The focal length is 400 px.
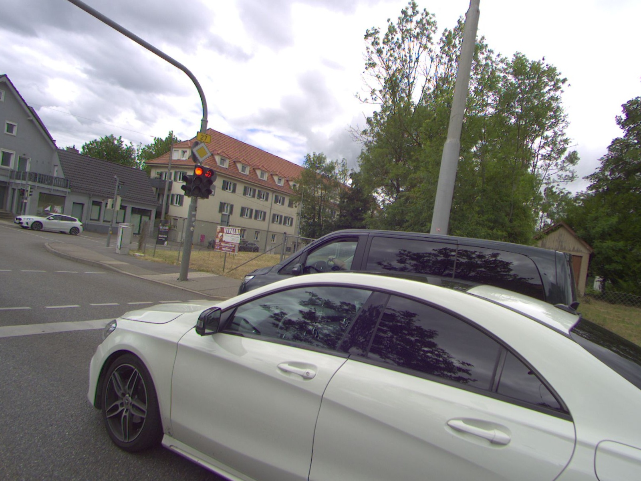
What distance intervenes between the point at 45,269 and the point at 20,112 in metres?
35.7

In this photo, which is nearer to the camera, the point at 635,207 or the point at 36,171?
the point at 635,207

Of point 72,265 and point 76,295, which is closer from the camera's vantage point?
point 76,295

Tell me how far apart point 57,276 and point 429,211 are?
992 centimetres

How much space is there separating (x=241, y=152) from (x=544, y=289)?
5846cm

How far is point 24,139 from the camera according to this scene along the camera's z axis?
38.4 m

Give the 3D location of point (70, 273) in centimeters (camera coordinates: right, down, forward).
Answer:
(-659, 84, 1084)

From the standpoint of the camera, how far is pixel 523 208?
12035 mm

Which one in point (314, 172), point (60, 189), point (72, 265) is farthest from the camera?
point (314, 172)

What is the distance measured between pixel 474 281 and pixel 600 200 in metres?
23.9

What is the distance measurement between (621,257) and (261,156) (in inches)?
2066

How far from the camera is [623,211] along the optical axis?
19523mm

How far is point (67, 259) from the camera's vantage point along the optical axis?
1401 cm

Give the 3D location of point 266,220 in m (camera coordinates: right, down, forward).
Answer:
(-8.05, -2.86, 60.57)

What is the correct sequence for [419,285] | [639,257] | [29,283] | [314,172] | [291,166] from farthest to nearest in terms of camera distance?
[291,166] → [314,172] → [639,257] → [29,283] → [419,285]

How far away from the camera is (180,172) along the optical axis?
168 ft

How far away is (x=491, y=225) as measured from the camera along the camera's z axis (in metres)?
10.9

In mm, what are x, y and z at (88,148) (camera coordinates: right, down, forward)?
(-28458, -10773, 50723)

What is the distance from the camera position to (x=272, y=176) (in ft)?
205

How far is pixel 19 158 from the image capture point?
38521mm

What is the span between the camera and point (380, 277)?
227 centimetres

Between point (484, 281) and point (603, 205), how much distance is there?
77.3ft

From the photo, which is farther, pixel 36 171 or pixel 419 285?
pixel 36 171
